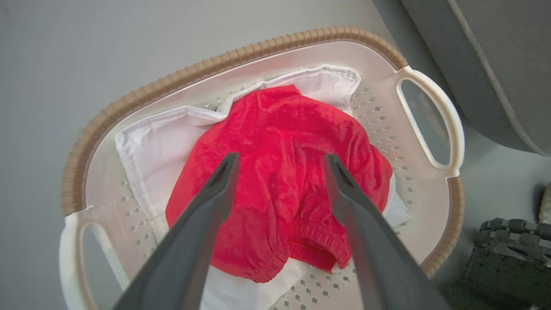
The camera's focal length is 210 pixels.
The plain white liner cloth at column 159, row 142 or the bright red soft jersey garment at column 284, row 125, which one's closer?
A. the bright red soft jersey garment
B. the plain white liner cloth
B
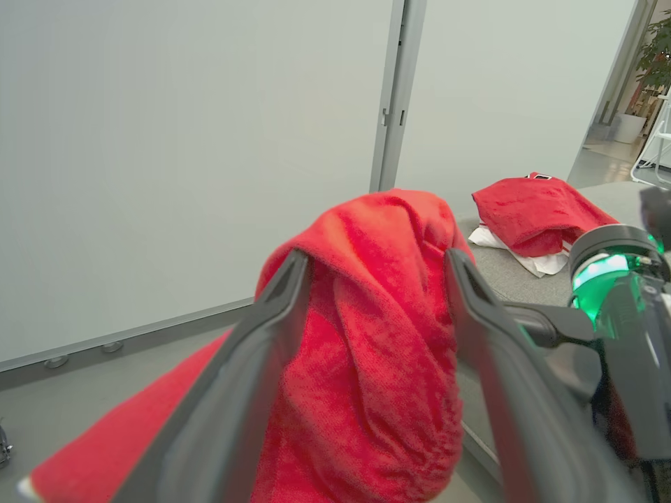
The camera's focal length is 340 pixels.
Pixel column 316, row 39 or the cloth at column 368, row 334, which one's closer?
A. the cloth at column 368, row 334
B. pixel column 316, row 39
A
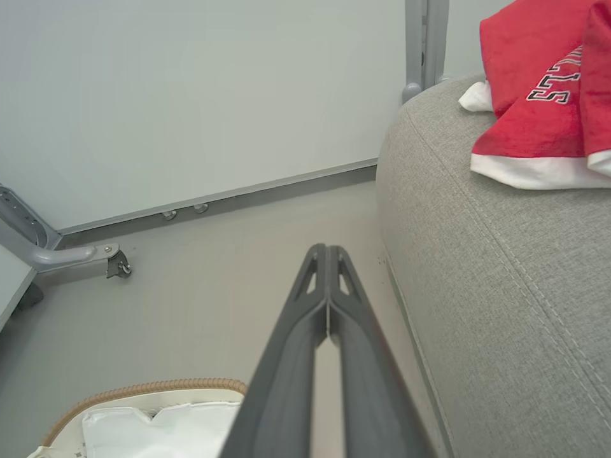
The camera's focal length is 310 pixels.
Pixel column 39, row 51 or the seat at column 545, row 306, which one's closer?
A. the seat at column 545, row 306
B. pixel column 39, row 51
A
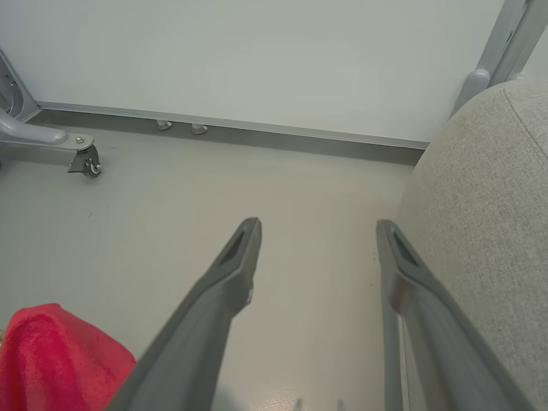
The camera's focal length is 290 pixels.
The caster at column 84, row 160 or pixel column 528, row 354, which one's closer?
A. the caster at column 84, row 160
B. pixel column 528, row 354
B
